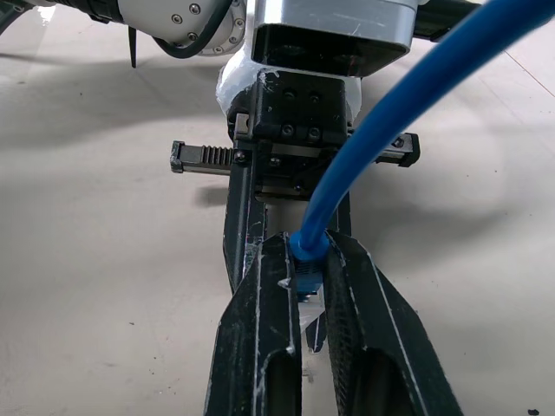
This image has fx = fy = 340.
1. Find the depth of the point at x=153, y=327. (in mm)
137 mm, roughly.
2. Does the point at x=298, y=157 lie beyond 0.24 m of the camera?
nope
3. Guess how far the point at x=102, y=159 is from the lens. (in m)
It's about 0.187 m away.
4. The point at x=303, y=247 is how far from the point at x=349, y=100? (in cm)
Roughly 7.9 cm in a straight line.
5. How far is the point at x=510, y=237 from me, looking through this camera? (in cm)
16.6 cm from the camera.
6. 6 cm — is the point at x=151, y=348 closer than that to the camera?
nope
